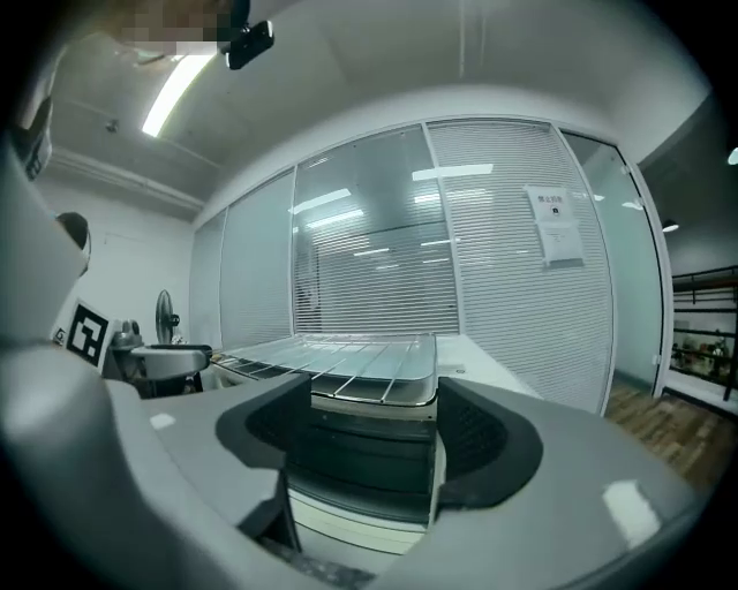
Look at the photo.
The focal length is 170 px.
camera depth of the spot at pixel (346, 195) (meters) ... 1.08
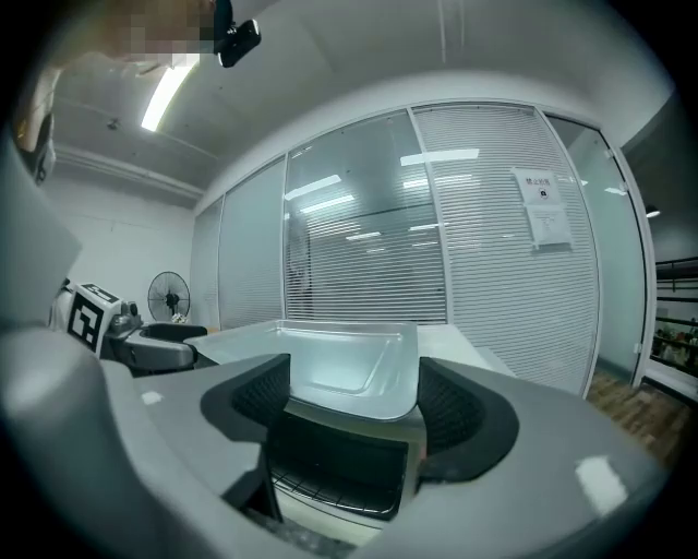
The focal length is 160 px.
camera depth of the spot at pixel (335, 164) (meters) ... 1.05
